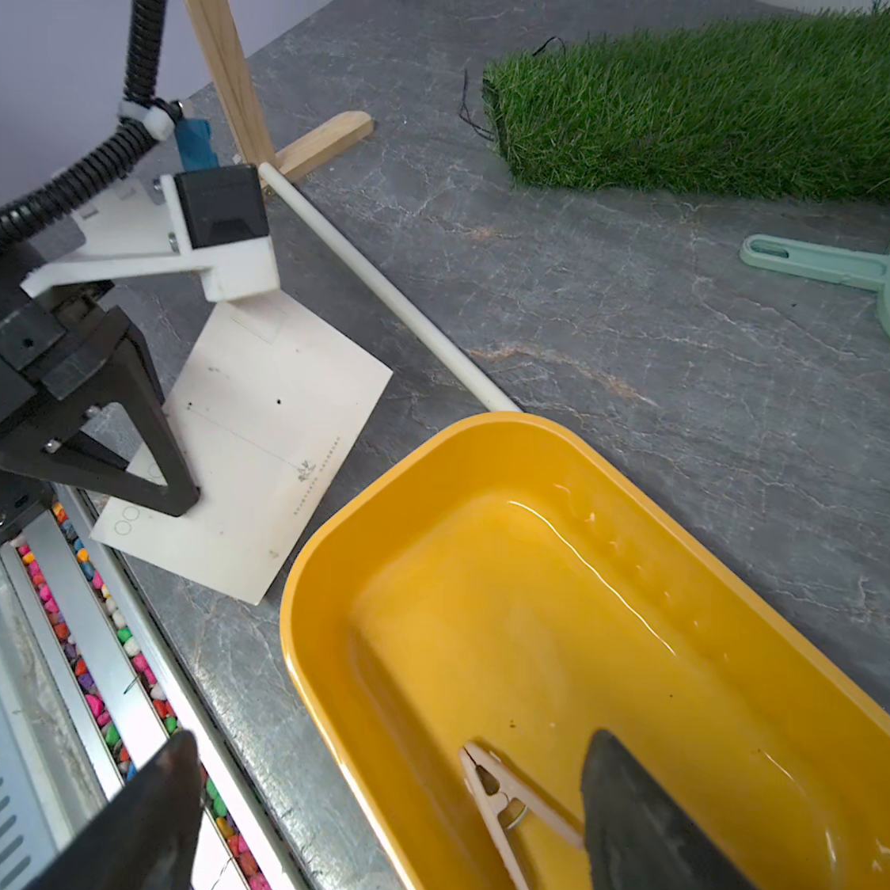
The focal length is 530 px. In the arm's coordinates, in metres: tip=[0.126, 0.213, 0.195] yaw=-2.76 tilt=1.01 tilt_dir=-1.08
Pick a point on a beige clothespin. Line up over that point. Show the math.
Beige clothespin: pixel (497, 810)
Spot straight below the gripper: (457, 790)
Offset right in the picture: about 0.018 m
Offset up in the picture: about -0.007 m
Picture right, in the arm's axes = (cos(yaw), sin(yaw)) = (cos(-2.76), sin(-2.76)) = (-0.928, -0.372)
Picture up, in the arm's axes = (-sin(yaw), cos(yaw)) = (0.372, -0.928)
Move = offset right * picture right + offset up * picture up = 0.018 * (-0.928, -0.372) + (-0.007) * (0.372, -0.928) = (-0.019, 0.000) m
Goal = tip + move = (0.126, 0.213) + (-0.019, 0.000) = (0.107, 0.213) m
Length of the move = sqrt((-0.019)^2 + 0.000^2) = 0.019 m
Lined up already (within 0.02 m)? 0.019 < 0.02, so yes
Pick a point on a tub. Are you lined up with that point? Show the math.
Tub: pixel (305, 642)
Spot straight below the gripper: (457, 790)
Offset right in the picture: about -0.062 m
Offset up in the picture: about 0.053 m
Picture right, in the arm's axes = (cos(yaw), sin(yaw)) = (cos(-2.76), sin(-2.76)) = (-0.928, -0.372)
Picture up, in the arm's axes = (-sin(yaw), cos(yaw)) = (0.372, -0.928)
Move = offset right * picture right + offset up * picture up = -0.062 * (-0.928, -0.372) + 0.053 * (0.372, -0.928) = (0.077, -0.026) m
Goal = tip + move = (0.126, 0.213) + (0.077, -0.026) = (0.203, 0.187) m
Length of the move = sqrt(0.077^2 + (-0.026)^2) = 0.081 m
Lined up (within 0.02 m)? 0.081 >= 0.02, so no
